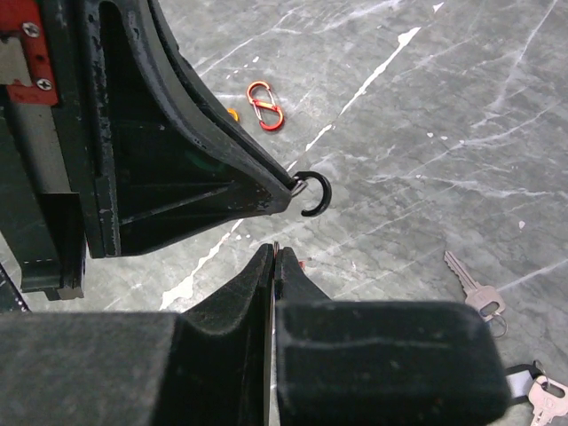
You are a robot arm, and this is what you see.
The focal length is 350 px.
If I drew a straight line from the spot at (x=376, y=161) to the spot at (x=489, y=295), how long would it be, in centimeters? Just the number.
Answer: 12.8
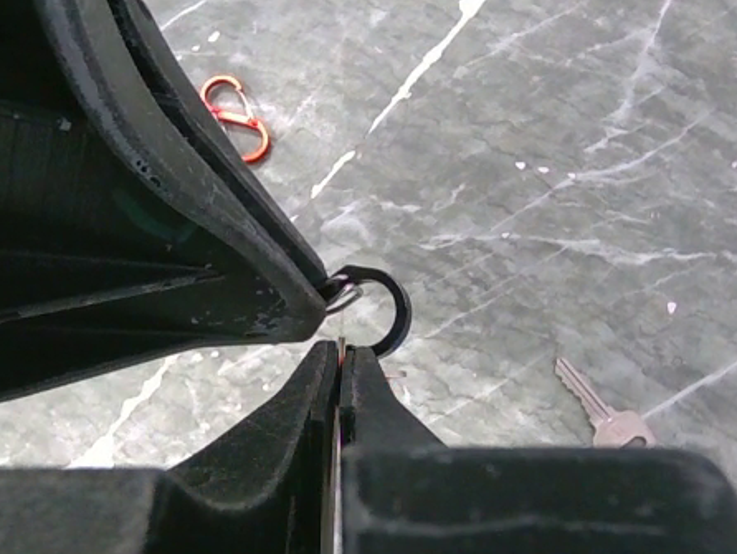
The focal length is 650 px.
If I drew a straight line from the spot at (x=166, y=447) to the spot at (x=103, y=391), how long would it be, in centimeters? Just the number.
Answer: 4.1
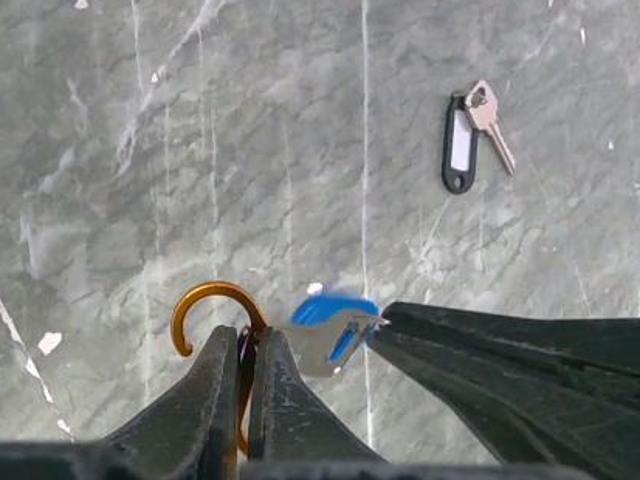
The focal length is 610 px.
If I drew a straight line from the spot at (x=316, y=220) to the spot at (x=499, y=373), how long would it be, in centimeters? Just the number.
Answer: 14.6
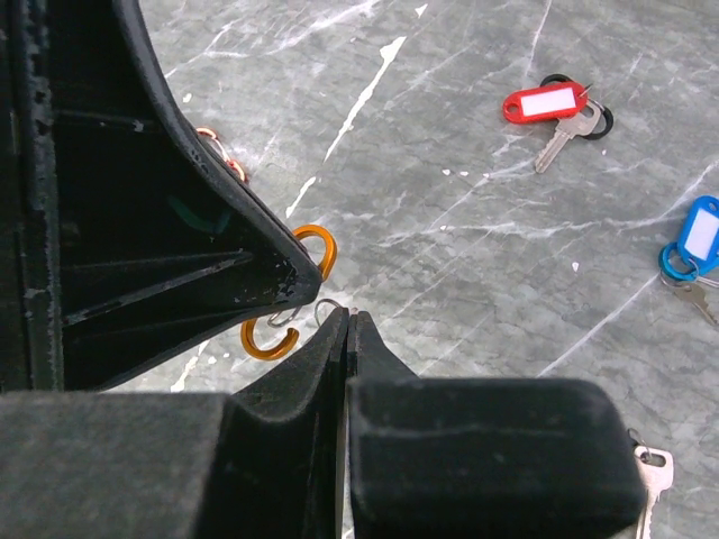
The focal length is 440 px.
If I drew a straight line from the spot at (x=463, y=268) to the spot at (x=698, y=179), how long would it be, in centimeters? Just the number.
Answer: 15.4
